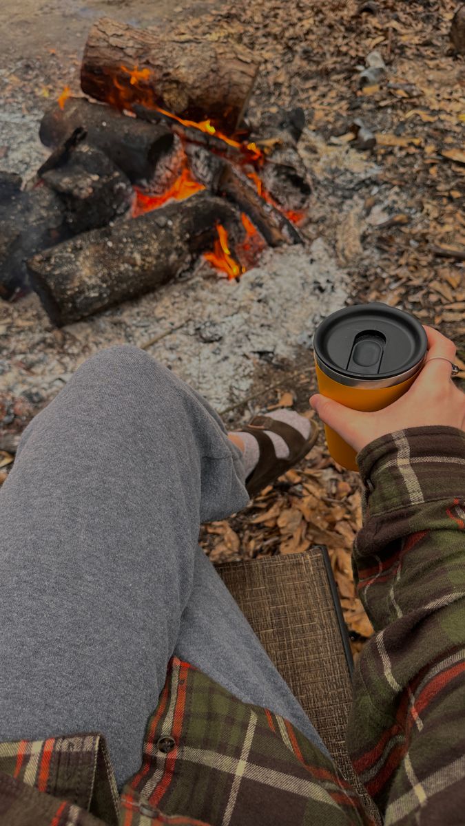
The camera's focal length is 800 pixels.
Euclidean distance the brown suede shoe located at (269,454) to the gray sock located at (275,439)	3.4 centimeters
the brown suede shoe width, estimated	9.5 centimeters
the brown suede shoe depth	111.1 centimeters
